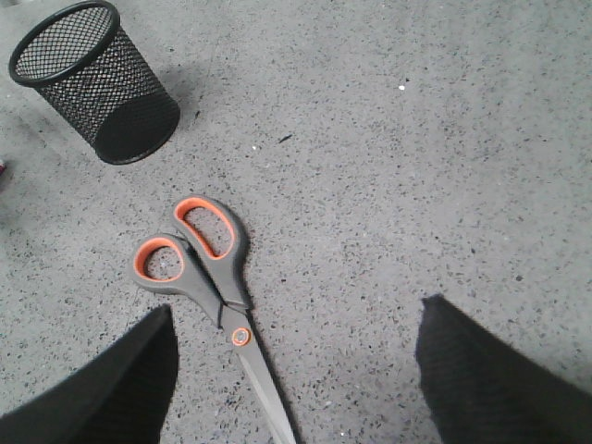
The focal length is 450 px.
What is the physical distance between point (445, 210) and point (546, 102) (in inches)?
4.17

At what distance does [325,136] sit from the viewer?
0.34 meters

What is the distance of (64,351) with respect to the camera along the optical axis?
301 mm

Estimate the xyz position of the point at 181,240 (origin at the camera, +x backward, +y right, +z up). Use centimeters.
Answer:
(-31.2, -8.1, -1.9)

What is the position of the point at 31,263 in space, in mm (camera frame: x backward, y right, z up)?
(-354, -207, -39)

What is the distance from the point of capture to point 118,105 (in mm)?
358

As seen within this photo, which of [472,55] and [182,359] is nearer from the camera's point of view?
[182,359]

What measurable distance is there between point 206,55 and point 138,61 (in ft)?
0.32

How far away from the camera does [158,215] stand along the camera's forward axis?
0.34m

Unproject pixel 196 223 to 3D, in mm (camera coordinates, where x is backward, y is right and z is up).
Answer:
(-330, -75, -8)

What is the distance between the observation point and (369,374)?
0.787 feet

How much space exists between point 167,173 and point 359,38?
0.20m

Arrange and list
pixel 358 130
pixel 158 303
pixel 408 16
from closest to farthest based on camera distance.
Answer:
pixel 158 303 < pixel 358 130 < pixel 408 16

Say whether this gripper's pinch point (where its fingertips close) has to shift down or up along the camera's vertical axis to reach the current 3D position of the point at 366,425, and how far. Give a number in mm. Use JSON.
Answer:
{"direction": "down", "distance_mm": 74}

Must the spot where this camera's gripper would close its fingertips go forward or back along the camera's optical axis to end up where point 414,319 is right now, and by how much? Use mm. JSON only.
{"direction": "forward", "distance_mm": 132}

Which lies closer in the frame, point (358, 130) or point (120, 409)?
point (120, 409)

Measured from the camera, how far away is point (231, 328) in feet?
0.88

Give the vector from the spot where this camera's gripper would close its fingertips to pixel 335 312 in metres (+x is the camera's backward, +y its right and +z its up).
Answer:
(-0.146, 0.020, -0.026)

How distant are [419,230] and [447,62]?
0.15 metres

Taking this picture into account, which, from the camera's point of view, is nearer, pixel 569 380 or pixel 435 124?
pixel 569 380

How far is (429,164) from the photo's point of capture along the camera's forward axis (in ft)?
0.99

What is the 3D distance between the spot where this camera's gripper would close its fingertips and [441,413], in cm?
3.7

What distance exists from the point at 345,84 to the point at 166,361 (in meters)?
0.30

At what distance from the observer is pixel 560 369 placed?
21.7 cm

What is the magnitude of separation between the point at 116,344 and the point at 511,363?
76 mm

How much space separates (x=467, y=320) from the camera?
0.10m

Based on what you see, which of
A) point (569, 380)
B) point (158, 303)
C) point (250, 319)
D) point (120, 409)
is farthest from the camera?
point (158, 303)
